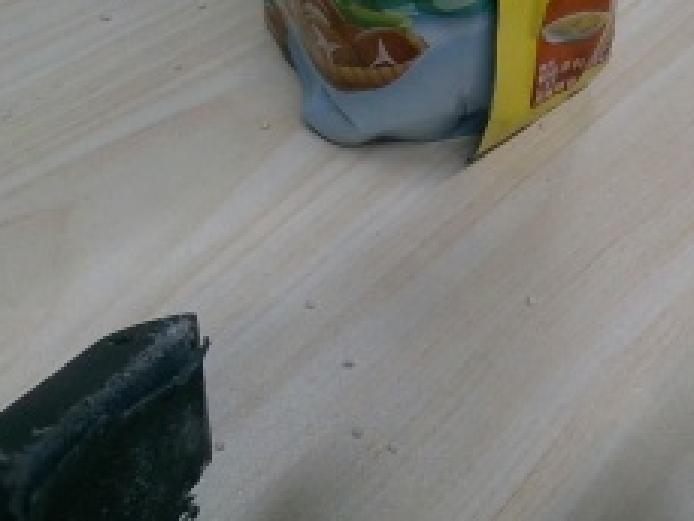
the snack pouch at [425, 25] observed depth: 0.119 meters
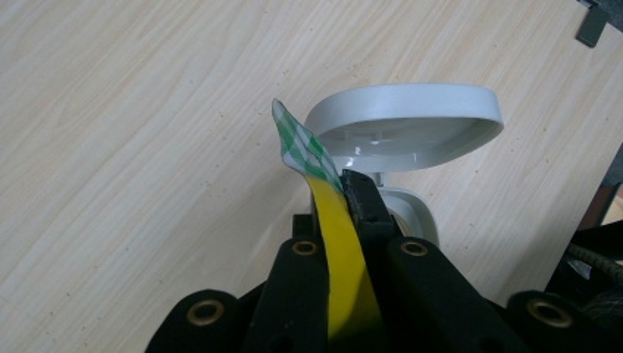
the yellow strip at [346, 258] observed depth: 0.072 meters
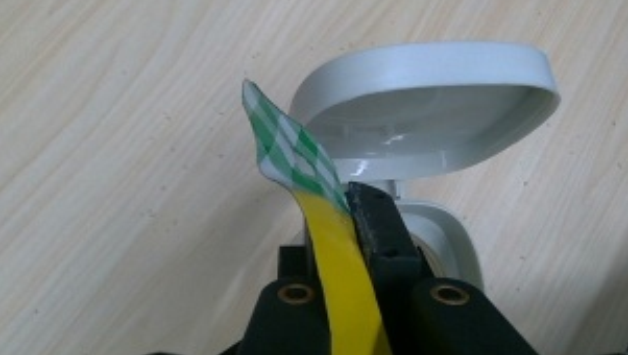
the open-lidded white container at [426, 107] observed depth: 0.141 meters
